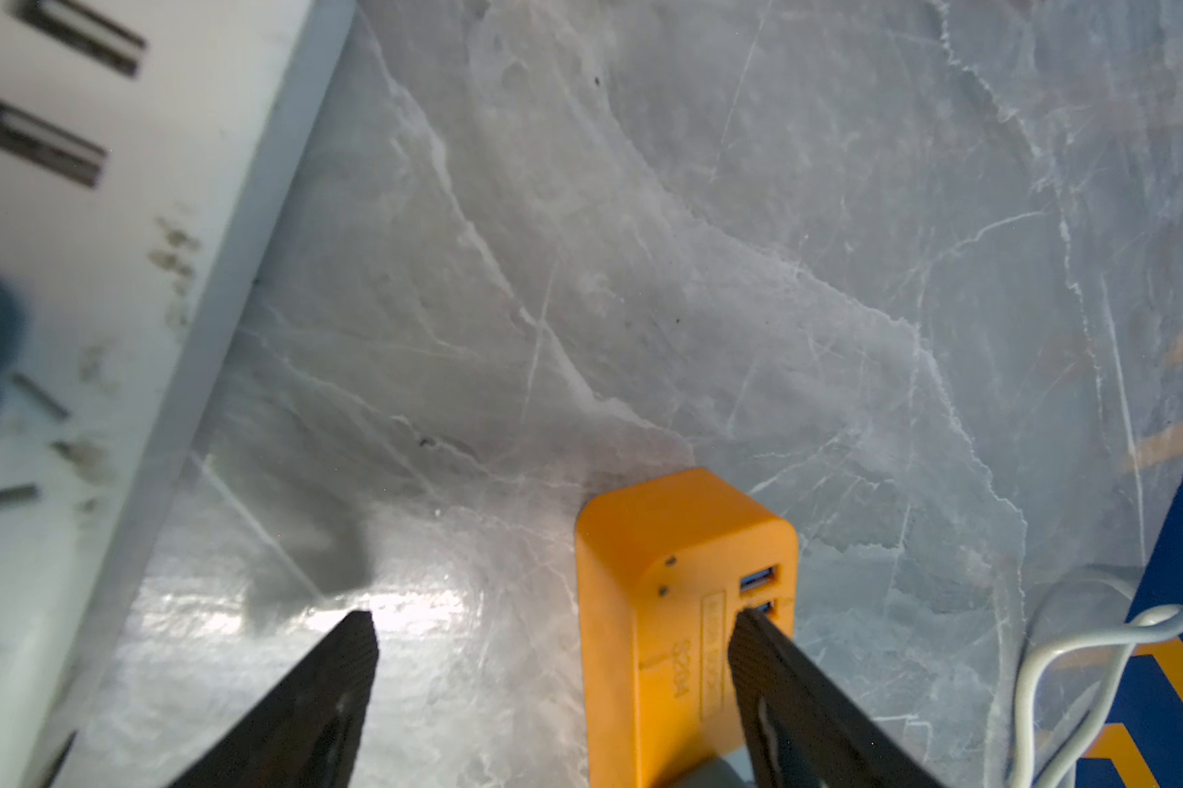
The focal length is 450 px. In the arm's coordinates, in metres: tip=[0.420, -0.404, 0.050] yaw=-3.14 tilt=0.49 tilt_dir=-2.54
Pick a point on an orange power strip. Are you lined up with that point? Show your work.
Orange power strip: pixel (630, 611)
Spot straight below the gripper: (515, 561)
Offset right in the picture: about 0.017 m
Offset up in the picture: about 0.002 m
Picture right, in the arm's axes = (cos(yaw), sin(yaw)) = (cos(-3.14), sin(-3.14)) = (-1.000, -0.002)
Picture up, in the arm's axes = (-sin(yaw), cos(yaw)) = (0.002, -1.000)
Move = offset right * picture right + offset up * picture up = 0.017 * (-1.000, -0.002) + 0.002 * (0.002, -1.000) = (-0.017, -0.002) m
Goal = tip + move = (0.420, -0.404) + (-0.017, -0.002) = (0.403, -0.406) m
Length of the move = sqrt((-0.017)^2 + (-0.002)^2) = 0.017 m
Lined up (within 0.02 m)? 0.017 < 0.02, so yes
